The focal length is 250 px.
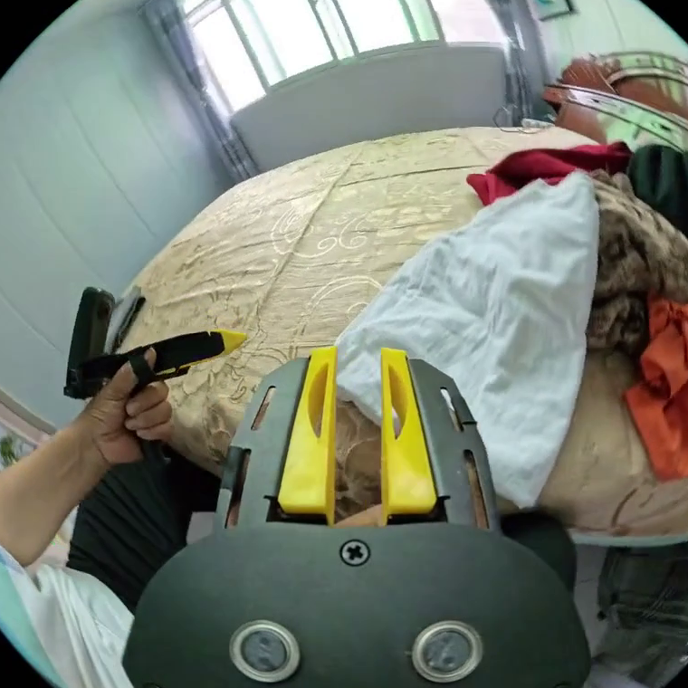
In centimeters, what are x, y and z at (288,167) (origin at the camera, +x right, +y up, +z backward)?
(-36.0, 109.7, -136.4)

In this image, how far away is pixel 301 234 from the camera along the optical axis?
0.649 m

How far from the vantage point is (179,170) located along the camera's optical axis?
5.225 ft

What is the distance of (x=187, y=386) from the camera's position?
418mm

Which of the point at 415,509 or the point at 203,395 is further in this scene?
the point at 203,395

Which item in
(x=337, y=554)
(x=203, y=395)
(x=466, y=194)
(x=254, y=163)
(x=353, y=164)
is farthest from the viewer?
(x=254, y=163)

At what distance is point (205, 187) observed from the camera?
187.3 cm

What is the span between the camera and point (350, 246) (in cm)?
53.6

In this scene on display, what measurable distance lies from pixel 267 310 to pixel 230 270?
0.286 metres

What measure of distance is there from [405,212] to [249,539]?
2.144ft

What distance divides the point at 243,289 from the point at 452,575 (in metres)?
0.622

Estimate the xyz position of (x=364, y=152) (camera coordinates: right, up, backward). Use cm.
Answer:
(8.6, 96.2, -107.5)

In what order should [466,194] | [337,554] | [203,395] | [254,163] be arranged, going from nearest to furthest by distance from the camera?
1. [337,554]
2. [203,395]
3. [466,194]
4. [254,163]

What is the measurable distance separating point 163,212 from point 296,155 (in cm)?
117.4

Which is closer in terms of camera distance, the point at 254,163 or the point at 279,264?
the point at 279,264

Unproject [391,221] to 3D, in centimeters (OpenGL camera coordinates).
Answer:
(10.7, 28.8, -55.2)

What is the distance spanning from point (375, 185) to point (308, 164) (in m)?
0.801

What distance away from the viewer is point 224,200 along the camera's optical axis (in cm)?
138.9

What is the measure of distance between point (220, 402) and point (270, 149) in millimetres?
2381

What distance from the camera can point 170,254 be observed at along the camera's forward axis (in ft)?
3.506

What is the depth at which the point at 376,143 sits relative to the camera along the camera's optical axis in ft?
3.816

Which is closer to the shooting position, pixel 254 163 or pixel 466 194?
pixel 466 194

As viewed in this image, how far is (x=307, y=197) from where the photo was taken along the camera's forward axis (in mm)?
830
